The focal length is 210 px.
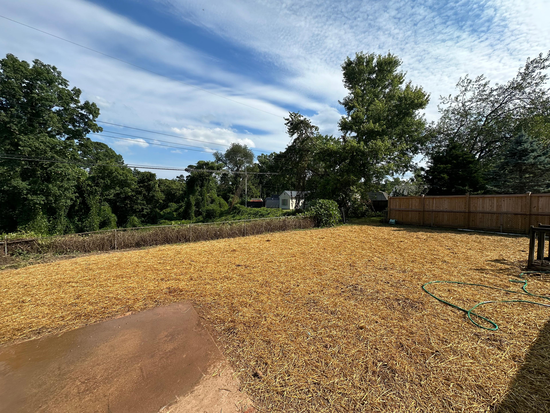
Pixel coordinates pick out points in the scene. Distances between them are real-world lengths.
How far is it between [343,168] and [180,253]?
1217 centimetres

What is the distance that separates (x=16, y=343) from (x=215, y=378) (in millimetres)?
2576

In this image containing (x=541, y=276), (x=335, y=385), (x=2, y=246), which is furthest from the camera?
(x=2, y=246)

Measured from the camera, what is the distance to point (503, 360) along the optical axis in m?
2.04

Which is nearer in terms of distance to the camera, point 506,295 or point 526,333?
point 526,333

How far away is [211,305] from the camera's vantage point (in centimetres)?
334

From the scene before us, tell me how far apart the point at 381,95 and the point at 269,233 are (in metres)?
17.1

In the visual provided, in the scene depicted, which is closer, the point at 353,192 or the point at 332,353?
the point at 332,353

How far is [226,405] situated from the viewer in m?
1.65

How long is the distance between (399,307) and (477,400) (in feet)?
5.01

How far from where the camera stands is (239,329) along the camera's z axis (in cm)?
267

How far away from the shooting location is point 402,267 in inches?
195

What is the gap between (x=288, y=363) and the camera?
2074mm

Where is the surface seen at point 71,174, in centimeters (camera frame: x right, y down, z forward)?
(-1509, -234, 1541)

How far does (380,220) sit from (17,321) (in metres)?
16.4

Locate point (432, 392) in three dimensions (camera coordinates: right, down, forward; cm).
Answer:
(129, 153, 172)

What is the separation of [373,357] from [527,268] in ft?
17.5

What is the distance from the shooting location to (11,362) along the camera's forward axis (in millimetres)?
2143

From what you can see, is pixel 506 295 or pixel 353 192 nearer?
pixel 506 295

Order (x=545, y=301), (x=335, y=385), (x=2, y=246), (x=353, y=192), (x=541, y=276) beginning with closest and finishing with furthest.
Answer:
(x=335, y=385)
(x=545, y=301)
(x=541, y=276)
(x=2, y=246)
(x=353, y=192)

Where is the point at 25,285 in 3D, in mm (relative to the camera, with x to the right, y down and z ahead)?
(-4995, 1575, 4172)

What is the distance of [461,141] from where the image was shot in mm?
17062

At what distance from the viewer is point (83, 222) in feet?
62.6
